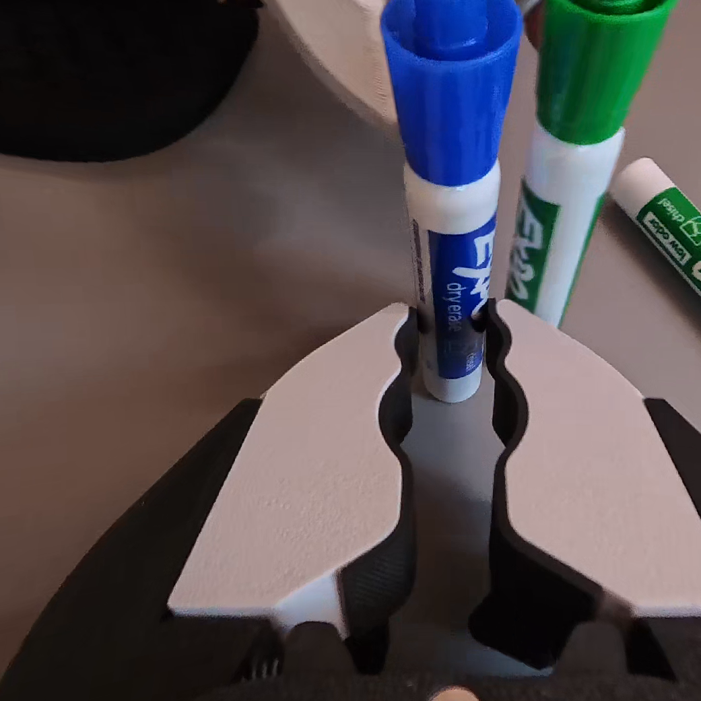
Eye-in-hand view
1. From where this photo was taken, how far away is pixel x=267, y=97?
9.7 inches.
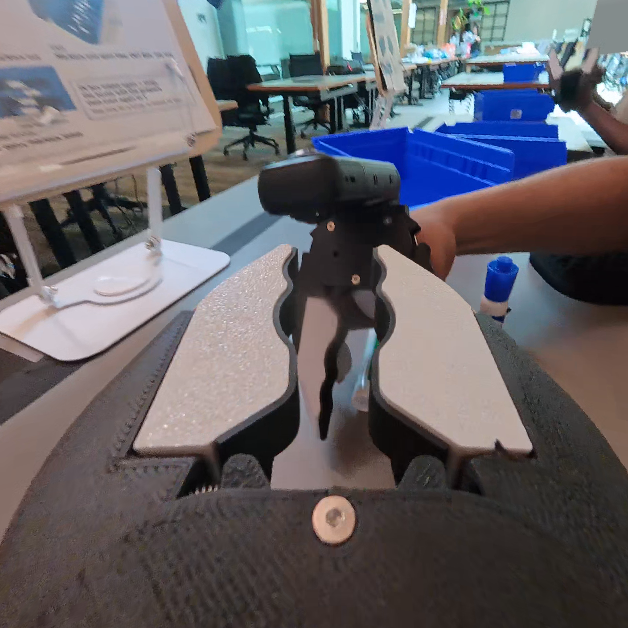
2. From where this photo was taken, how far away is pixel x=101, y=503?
2.4 inches.
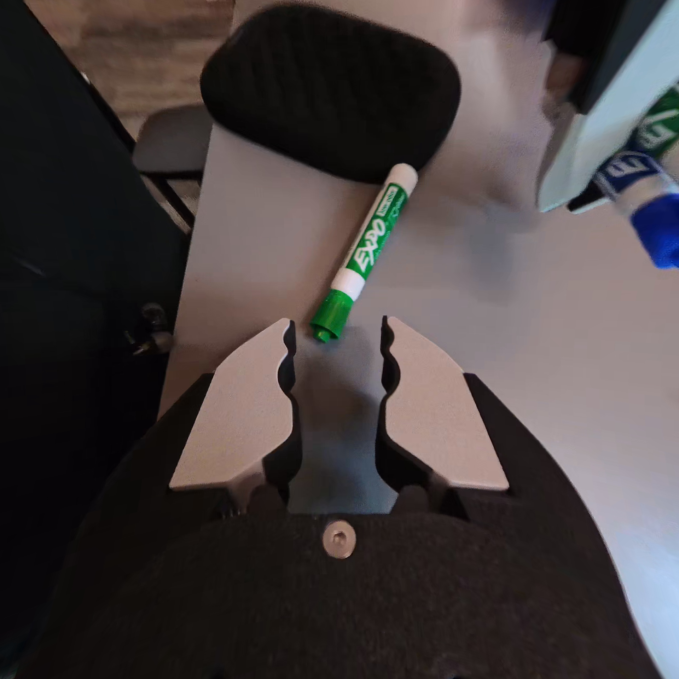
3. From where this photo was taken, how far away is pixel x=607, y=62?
3.8 inches.
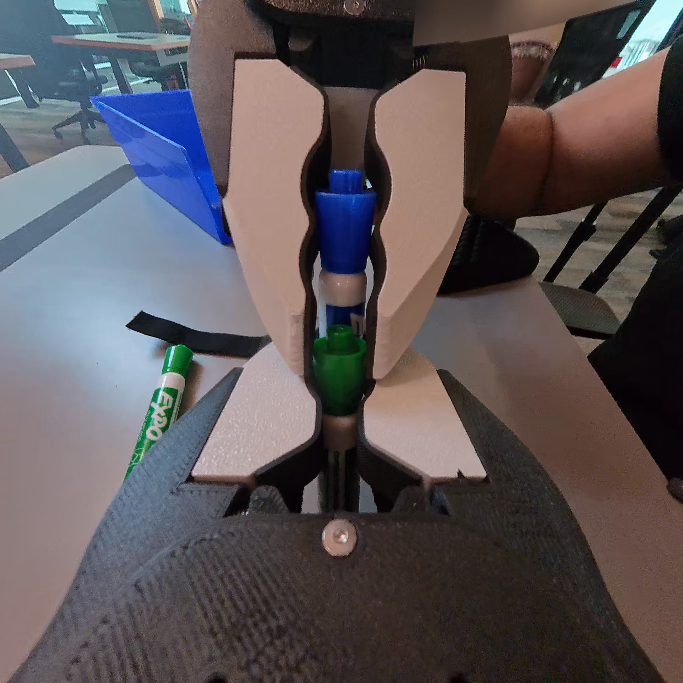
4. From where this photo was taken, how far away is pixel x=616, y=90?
9.2 inches.
